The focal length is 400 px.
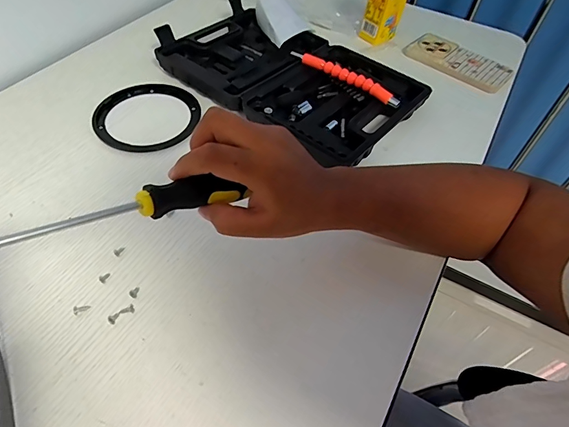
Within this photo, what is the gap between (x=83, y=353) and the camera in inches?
12.65

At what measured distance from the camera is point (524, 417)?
0.861 ft

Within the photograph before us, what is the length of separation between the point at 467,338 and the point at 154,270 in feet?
4.050

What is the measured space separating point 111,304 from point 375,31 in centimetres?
59.4

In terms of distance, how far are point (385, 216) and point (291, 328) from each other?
0.128 metres

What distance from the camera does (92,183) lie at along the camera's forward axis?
0.440m

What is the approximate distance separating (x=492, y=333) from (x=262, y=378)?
124.9 cm

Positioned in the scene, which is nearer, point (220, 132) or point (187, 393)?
point (220, 132)

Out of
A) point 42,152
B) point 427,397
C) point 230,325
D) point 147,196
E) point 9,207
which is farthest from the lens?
point 427,397

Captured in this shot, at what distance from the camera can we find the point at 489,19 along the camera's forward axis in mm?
1286

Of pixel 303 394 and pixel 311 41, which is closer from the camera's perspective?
pixel 303 394

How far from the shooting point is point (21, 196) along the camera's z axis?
42.1cm

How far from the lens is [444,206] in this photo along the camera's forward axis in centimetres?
33.9

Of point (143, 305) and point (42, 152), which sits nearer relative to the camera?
point (143, 305)

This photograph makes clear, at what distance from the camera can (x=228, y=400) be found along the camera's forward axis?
1.009 feet

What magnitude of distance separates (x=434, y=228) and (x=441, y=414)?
29.1 centimetres

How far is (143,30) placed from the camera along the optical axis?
0.712 meters

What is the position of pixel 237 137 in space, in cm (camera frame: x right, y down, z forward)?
(-3.0, -4.9, 25.5)

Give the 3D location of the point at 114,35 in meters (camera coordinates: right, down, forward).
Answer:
(-0.287, -0.301, 0.658)

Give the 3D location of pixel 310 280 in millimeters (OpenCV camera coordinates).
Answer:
(24, 63, 378)

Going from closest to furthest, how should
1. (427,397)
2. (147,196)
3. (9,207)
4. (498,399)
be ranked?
(147,196) < (498,399) < (9,207) < (427,397)

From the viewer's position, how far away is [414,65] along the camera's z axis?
26.16 inches

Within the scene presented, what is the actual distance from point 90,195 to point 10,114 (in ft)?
0.640
